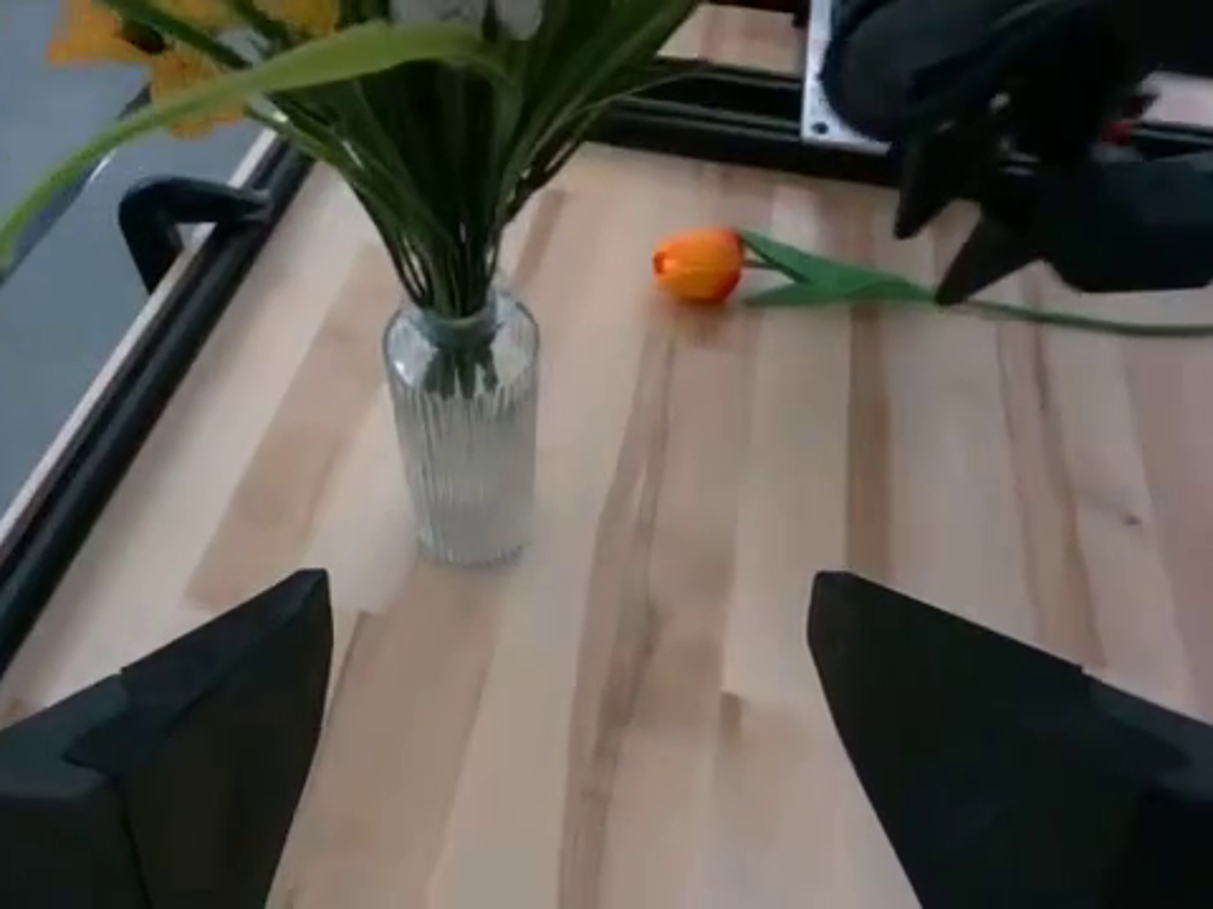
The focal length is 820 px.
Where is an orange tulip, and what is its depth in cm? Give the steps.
Position in the image: (698, 263)
Endpoints: (653, 265), (744, 265)
Apparent size = 744 - 653 = 91 px
Real size ≈ 4.4 cm
Distance = focal length * real size / apparent size = 820 * 4.4 / 91 = 39.6 cm
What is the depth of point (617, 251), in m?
0.448
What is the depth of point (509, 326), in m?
0.259
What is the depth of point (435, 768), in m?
0.298
